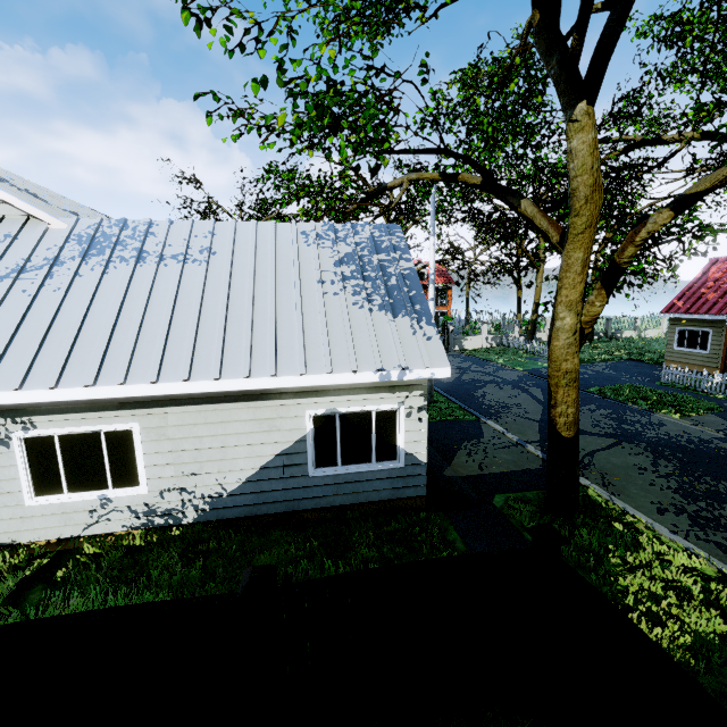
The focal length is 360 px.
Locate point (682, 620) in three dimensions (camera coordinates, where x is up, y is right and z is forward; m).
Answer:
(-3.62, 4.49, 5.12)

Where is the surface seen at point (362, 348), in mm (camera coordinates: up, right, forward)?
(299, -11, 7078)

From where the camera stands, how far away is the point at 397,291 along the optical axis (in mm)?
8195

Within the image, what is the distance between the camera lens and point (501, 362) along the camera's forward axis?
2639 centimetres

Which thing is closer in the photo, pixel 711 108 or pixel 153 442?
pixel 153 442

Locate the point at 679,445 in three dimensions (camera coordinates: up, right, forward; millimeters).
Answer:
(-2600, 9988, 11477)

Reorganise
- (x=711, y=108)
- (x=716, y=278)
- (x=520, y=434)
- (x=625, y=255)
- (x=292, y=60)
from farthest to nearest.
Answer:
(x=716, y=278) > (x=520, y=434) > (x=711, y=108) > (x=625, y=255) > (x=292, y=60)

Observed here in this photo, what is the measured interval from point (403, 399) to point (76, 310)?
6500 millimetres

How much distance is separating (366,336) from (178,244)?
491 centimetres

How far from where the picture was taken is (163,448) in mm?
6766

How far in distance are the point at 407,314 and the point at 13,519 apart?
8.28 meters

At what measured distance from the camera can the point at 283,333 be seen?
7078 millimetres

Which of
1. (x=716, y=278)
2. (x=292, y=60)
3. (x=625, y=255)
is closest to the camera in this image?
(x=292, y=60)

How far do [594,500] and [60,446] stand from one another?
36.0 feet

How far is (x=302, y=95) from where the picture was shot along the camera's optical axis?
6.06 metres

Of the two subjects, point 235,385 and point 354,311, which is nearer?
point 235,385

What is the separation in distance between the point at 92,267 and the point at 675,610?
11823mm

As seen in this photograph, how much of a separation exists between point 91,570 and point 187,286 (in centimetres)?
527

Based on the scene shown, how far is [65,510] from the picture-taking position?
663cm

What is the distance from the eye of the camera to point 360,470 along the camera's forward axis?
24.8 feet

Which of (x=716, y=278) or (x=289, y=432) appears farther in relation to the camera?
(x=716, y=278)

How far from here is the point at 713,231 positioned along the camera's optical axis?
8914mm

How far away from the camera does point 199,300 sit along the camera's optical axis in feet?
23.9
